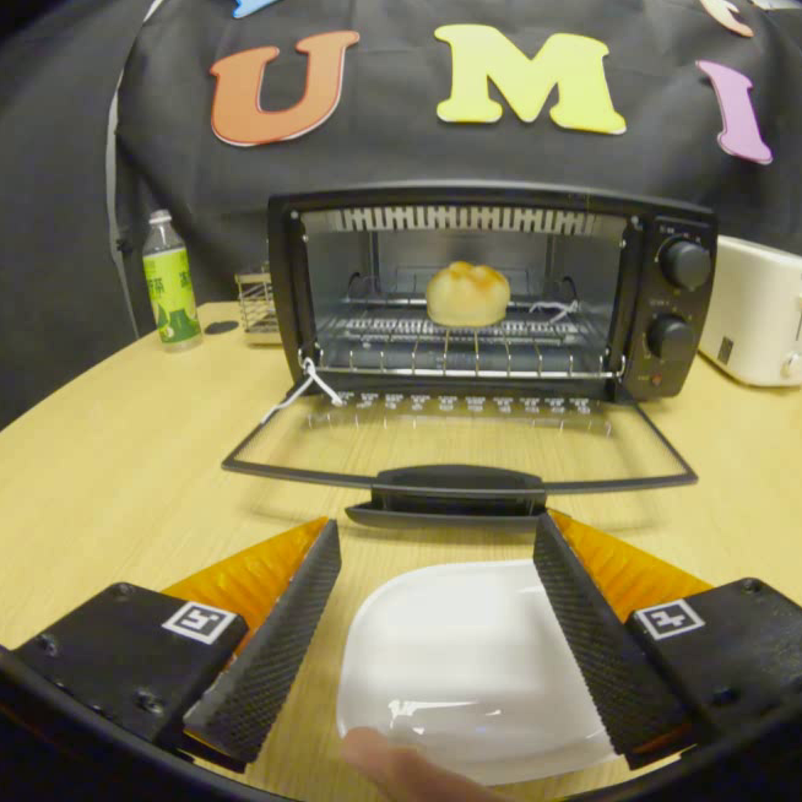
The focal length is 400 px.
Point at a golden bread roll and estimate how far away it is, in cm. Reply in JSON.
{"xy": [467, 293], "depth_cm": 28.0}
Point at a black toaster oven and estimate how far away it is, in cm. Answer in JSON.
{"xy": [678, 226], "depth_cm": 22.7}
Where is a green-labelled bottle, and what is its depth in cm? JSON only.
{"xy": [171, 281], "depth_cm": 40.4}
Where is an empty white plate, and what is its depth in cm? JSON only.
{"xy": [464, 655], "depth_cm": 12.6}
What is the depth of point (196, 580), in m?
0.087
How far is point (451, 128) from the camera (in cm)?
55.6
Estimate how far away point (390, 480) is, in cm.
18.2
